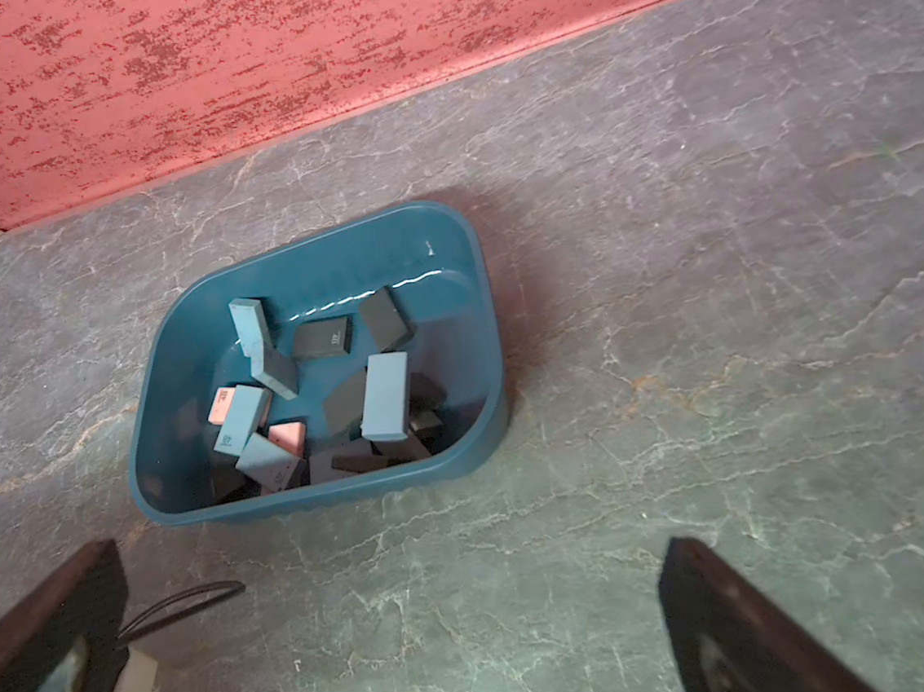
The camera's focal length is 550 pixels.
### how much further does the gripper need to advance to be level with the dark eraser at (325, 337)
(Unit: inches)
10.9 inches

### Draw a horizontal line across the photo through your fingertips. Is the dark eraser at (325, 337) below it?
no

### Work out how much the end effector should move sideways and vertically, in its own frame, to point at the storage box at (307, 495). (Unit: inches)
1.8 inches left and 5.5 inches down

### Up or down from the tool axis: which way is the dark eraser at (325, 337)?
down

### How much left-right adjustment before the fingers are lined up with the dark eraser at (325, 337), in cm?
5.0 centimeters left

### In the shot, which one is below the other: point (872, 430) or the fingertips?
the fingertips

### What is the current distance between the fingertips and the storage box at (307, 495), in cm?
20.5 centimeters

